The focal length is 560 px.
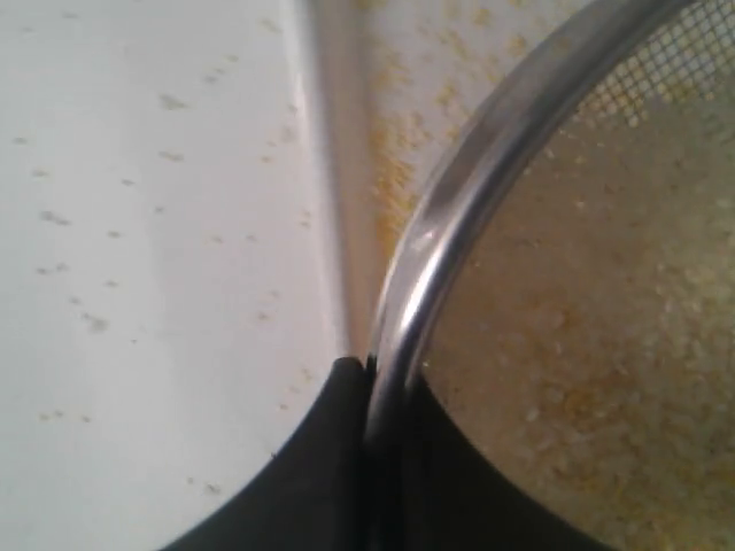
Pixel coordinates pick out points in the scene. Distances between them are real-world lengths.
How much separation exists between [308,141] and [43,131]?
72 mm

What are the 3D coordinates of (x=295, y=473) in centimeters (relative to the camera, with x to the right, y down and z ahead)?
(-0.9, 3.0, 7.5)

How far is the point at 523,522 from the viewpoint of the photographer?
0.063m

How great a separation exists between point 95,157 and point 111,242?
0.024 metres

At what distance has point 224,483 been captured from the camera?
7.42 inches

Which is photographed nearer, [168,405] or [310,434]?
[310,434]

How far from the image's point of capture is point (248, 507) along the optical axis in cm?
6.7

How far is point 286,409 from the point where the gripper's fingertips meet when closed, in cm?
7.5

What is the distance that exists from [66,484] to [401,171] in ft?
0.472

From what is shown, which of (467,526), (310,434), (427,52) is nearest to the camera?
(467,526)

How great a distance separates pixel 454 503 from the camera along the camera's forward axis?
0.068 m

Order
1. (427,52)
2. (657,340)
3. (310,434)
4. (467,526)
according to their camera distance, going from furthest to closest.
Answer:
1. (427,52)
2. (657,340)
3. (310,434)
4. (467,526)

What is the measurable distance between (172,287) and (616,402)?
0.127 m

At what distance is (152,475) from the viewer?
0.603 ft

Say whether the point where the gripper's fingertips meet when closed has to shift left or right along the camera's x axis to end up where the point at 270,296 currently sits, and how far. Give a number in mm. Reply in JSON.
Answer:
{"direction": "left", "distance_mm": 31}

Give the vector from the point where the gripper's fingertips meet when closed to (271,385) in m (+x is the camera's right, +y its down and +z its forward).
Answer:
(-0.032, 0.012, 0.063)

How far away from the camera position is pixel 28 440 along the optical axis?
0.573ft

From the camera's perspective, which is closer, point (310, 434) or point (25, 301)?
point (310, 434)

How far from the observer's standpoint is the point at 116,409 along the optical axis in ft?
0.580

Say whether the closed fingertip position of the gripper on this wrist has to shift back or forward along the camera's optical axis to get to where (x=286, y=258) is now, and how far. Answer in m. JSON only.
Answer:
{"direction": "forward", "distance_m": 0.054}

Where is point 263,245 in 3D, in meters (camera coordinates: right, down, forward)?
(-0.031, -0.002, 0.172)

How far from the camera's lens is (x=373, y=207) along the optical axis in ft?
0.563

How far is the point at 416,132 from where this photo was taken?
16.8 cm

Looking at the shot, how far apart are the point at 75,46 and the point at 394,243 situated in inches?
4.07

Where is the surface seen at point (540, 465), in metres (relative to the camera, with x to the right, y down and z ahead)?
(0.044, 0.054, 0.142)

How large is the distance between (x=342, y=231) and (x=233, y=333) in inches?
1.86
